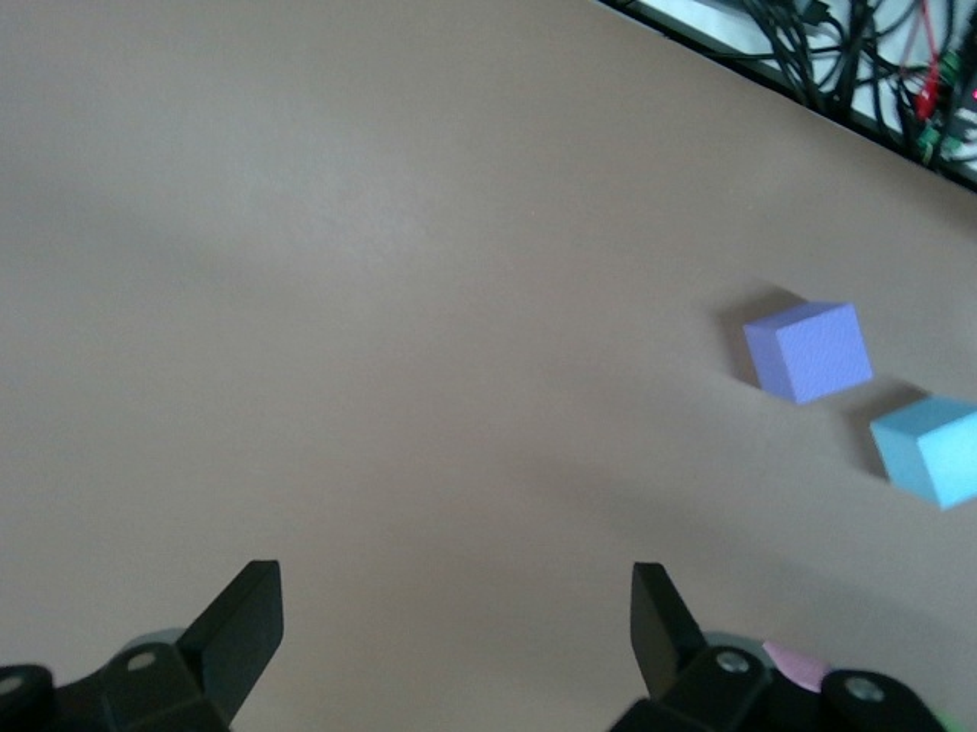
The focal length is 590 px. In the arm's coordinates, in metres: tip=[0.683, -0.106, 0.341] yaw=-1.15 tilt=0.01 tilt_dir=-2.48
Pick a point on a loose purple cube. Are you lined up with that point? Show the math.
Loose purple cube: at (808, 351)
Where the gripper would land: (480, 404)
Error right in the picture ≈ 0.246 m
Error up in the picture ≈ 0.046 m
Picture right, in the arm's axes = (cos(yaw), sin(yaw)) = (cos(-1.15), sin(-1.15)) = (0.408, -0.913)
Picture up, in the arm's axes = (-sin(yaw), cos(yaw)) = (0.913, 0.408)
Move = error right * picture right + error up * picture up = 0.246 * (0.408, -0.913) + 0.046 * (0.913, 0.408) = (0.142, -0.206) m
New position = tip + move = (0.683, -0.106) + (0.142, -0.206) = (0.825, -0.312) m
Length of the move = sqrt(0.142^2 + (-0.206)^2) = 0.250 m
Lined up (within 0.02 m)? 0.250 >= 0.02, so no
